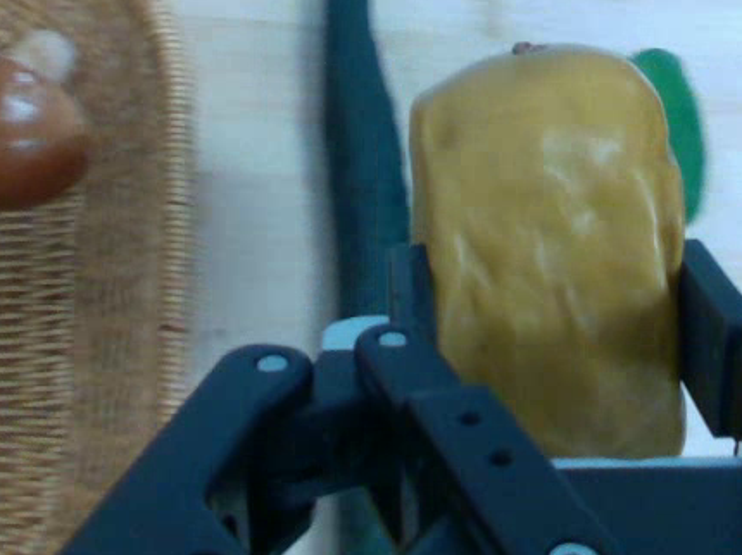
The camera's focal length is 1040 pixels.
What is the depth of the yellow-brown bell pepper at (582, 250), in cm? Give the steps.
Actual size ~ 4.4 cm
Edge pixels: (425, 250), (682, 250)
Apparent size = 682 - 425 = 257 px
Distance from the camera = focal length * actual size / apparent size = 1040 * 4.4 / 257 = 17.8 cm
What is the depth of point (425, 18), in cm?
49.4
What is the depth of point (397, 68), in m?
0.483
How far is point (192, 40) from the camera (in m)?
0.472
